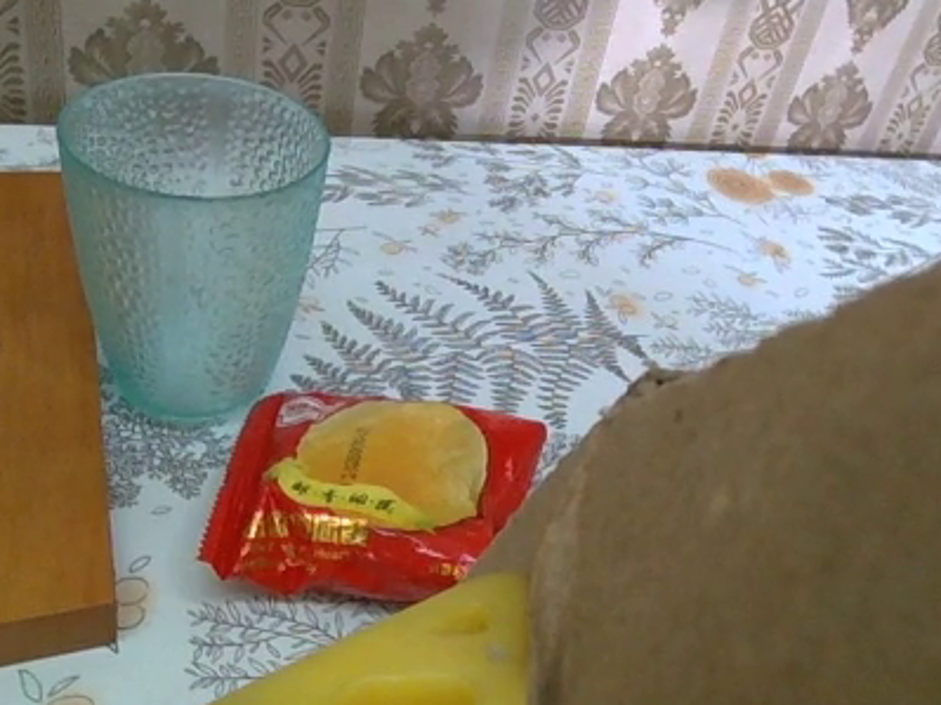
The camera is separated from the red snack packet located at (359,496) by 0.264 m.
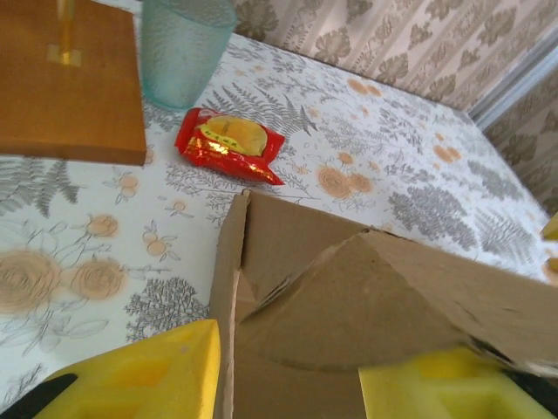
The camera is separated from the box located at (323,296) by 0.089 m.
